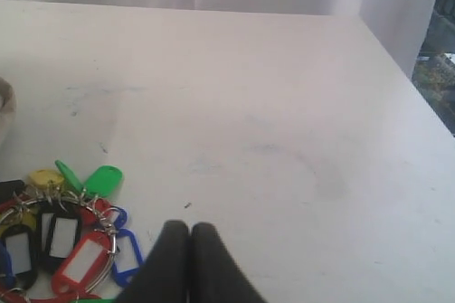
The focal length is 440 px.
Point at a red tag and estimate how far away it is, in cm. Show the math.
Pixel: (87, 260)
Edge pixels: (60, 294), (106, 235)
Size in pixels = √((106 - 60)² + (294 - 235)²) = 75 px
Real size ≈ 4.9 cm
Distance = focal length × real size / size in pixels = 440 × 4.9 / 75 = 28.7 cm
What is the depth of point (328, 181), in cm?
37.9
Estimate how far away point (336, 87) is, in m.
0.512
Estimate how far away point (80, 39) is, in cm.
60.6
